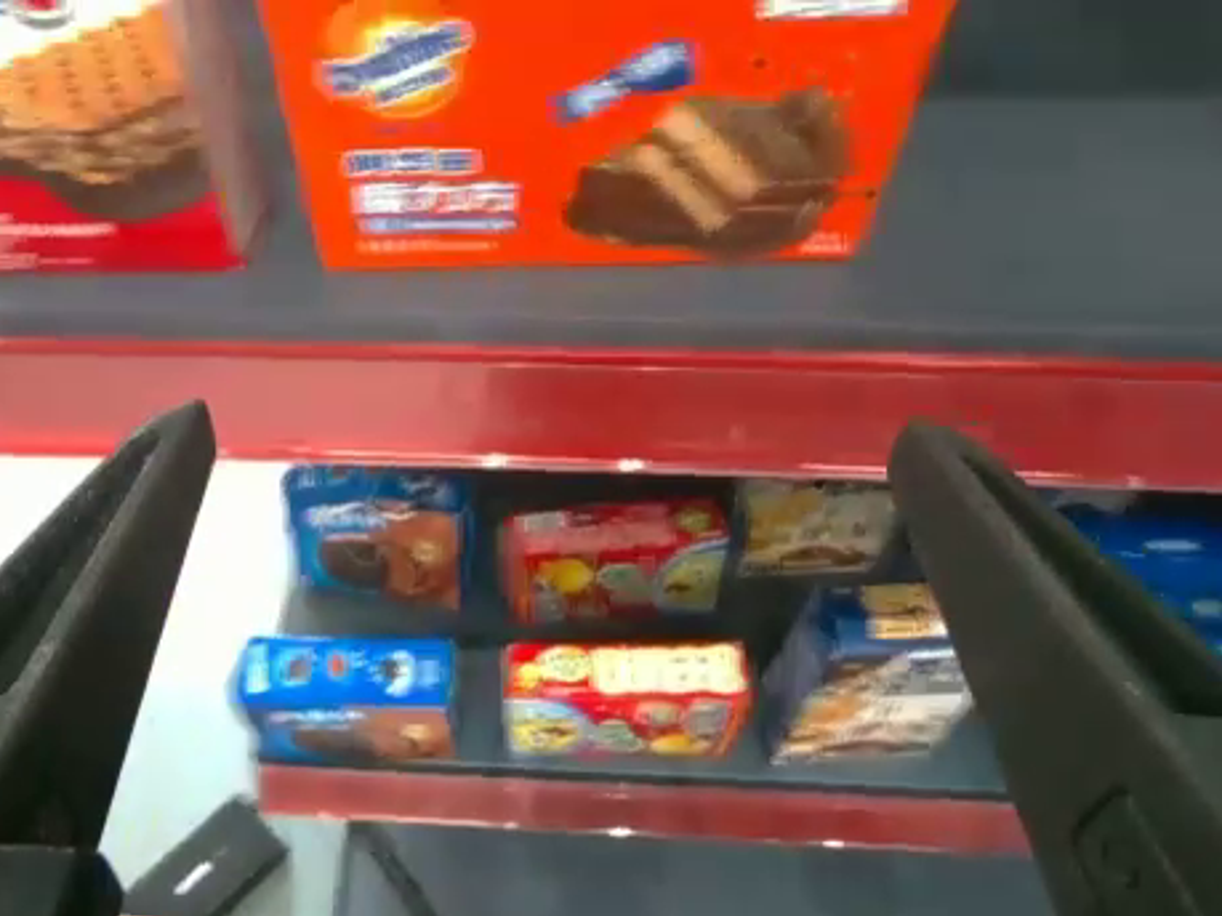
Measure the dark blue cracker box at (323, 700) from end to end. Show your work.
Physical size ≈ 11.8 cm
Edges: (238, 700), (451, 700)
Size in pixels = 451 - 238 = 213 px
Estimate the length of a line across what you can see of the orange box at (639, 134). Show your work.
Physical size ≈ 15.9 cm
Edges: (294, 134), (903, 134)
Size in pixels = 903 - 294 = 609 px
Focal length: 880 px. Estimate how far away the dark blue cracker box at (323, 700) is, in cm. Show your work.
Depth = focal length * physical size / size in pixels = 880 * 11.8 / 213 = 48.8 cm
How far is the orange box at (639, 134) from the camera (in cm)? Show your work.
Depth = focal length * physical size / size in pixels = 880 * 15.9 / 609 = 23.0 cm
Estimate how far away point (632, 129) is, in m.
0.226
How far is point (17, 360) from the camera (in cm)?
24.9
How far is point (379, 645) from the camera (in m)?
0.492
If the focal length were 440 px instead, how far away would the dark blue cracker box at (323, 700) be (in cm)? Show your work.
Depth = focal length * physical size / size in pixels = 440 * 11.8 / 213 = 24.4 cm
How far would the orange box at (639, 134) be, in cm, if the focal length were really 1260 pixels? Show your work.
Depth = focal length * physical size / size in pixels = 1260 * 15.9 / 609 = 32.9 cm
